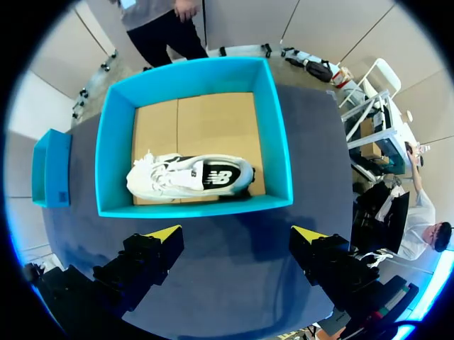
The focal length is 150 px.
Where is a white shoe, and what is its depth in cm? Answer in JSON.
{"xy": [188, 178], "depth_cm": 25.1}
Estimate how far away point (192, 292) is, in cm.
32.8
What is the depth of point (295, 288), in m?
0.352
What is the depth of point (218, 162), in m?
0.305
